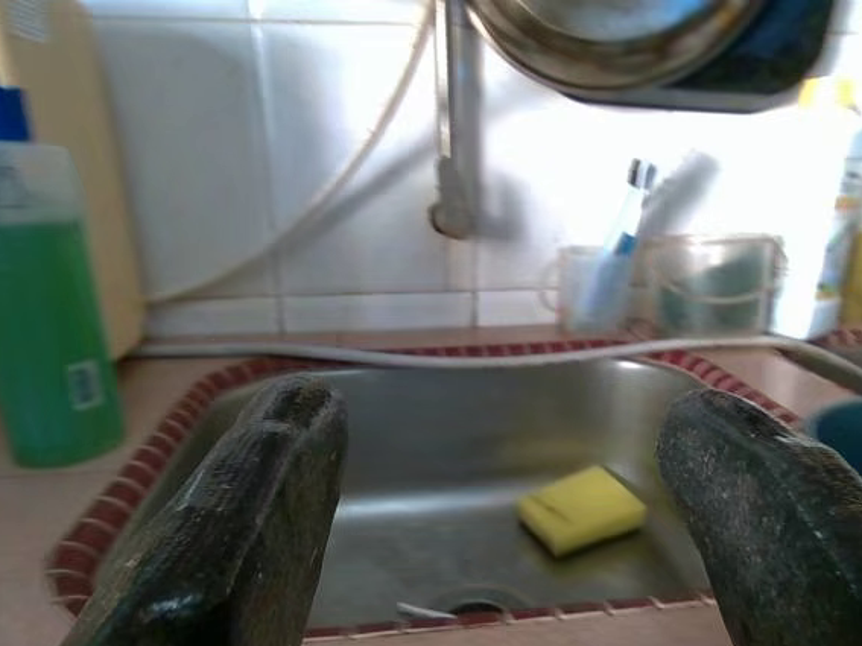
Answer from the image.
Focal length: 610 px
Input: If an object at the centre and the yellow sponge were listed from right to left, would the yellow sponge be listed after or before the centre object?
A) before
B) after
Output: A
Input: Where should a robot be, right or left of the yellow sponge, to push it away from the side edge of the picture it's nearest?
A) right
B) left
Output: A
